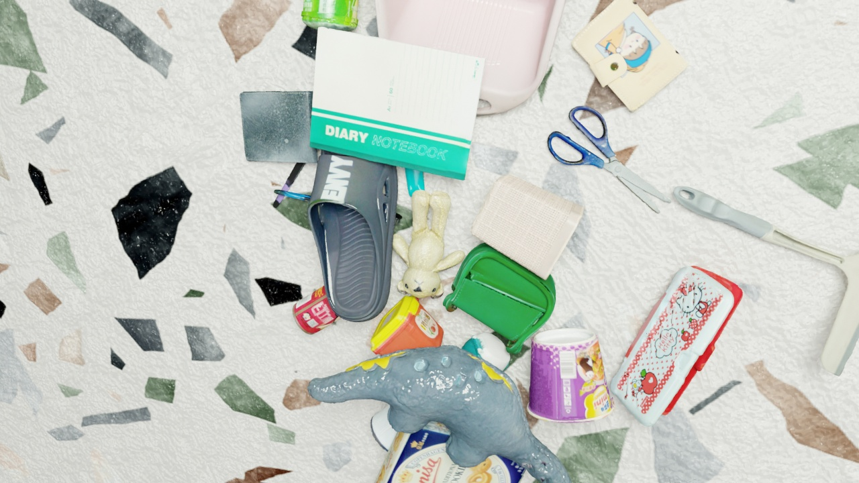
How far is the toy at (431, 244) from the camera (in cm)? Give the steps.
Edges: (421, 190), (434, 298)
True span across the line of sight ≈ 14.4 cm
Span in the image = sqrt((434 - 421)^2 + (298 - 190)^2) = 109 px
Focal length ≈ 620 px
Distance from the camera = focal length * true span / span in the image = 620 * 14.4 / 109 = 81.9 cm
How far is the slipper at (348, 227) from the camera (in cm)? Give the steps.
Edges: (356, 158), (343, 319)
True span across the line of sight ≈ 21.0 cm
Span in the image = sqrt((356 - 343)^2 + (319 - 158)^2) = 162 px
Distance from the camera = focal length * true span / span in the image = 620 * 21.0 / 162 = 80.4 cm
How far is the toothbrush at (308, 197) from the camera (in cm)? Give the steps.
Edges: (273, 191), (401, 219)
True span across the line of sight ≈ 18.3 cm
Span in the image = sqrt((401 - 273)^2 + (219 - 191)^2) = 131 px
Distance from the camera = focal length * true span / span in the image = 620 * 18.3 / 131 = 86.6 cm
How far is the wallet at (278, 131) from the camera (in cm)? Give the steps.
Edges: (242, 126), (310, 126)
True span across the line of sight ≈ 9.4 cm
Span in the image = 310 - 242 = 68 px
Distance from the camera = focal length * true span / span in the image = 620 * 9.4 / 68 = 85.7 cm
